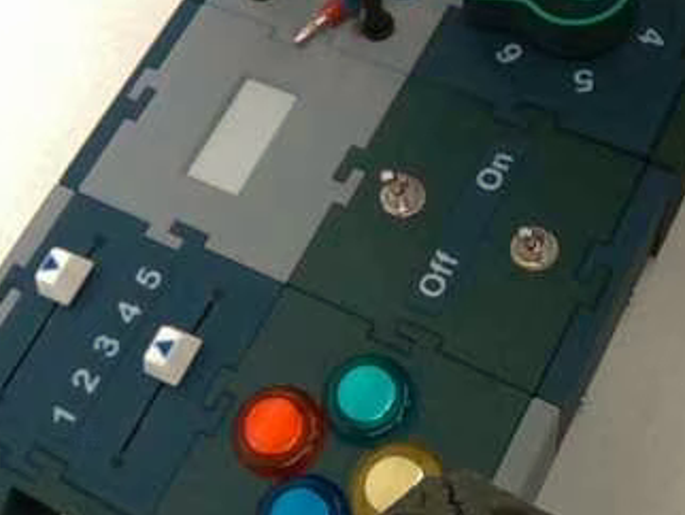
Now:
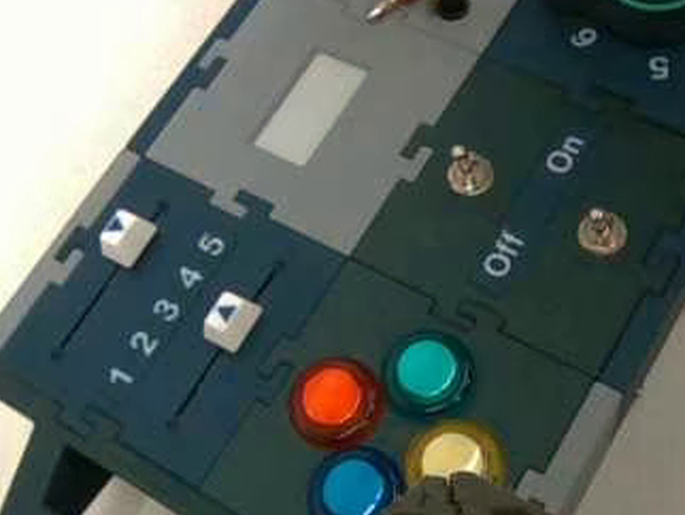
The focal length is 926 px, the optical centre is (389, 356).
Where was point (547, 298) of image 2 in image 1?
[483, 317]
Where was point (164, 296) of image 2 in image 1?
[104, 332]
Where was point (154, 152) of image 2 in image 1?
[87, 186]
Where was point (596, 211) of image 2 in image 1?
[527, 228]
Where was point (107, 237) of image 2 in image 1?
[43, 276]
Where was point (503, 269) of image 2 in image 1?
[438, 289]
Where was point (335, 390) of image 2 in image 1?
[277, 419]
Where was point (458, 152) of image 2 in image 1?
[388, 175]
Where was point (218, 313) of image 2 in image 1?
[157, 348]
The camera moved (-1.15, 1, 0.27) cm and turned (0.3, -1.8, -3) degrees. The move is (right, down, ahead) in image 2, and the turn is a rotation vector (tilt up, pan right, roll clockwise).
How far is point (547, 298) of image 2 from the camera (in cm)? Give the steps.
Match in image 1: (483, 317)
Lens distortion: small
Without the rotation = (483, 317) rotated by (-0.3, 1.8, 3) degrees = (514, 327)
Disparity in x = 514 - 547 = -33 px
Pixels from centre = 514 - 389 = 125 px
Depth = (focal length * move right - pixels from centre * move ahead) / disparity = (926 * (-1.15) - 125 * 0.27) / (-33) = (-1064.9 - 33.75) / (-33) = -1098.65 / (-33) = 33.3 cm
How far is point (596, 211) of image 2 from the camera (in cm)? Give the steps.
Match in image 1: (527, 228)
Lens distortion: small
Without the rotation = (527, 228) rotated by (-0.3, 1.8, 3) degrees = (563, 240)
Disparity in x = 563 - 596 = -33 px
Pixels from centre = 563 - 389 = 174 px
Depth = (focal length * move right - pixels from centre * move ahead) / disparity = (926 * (-1.15) - 174 * 0.27) / (-33) = (-1064.9 - 46.98) / (-33) = -1111.88 / (-33) = 33.7 cm
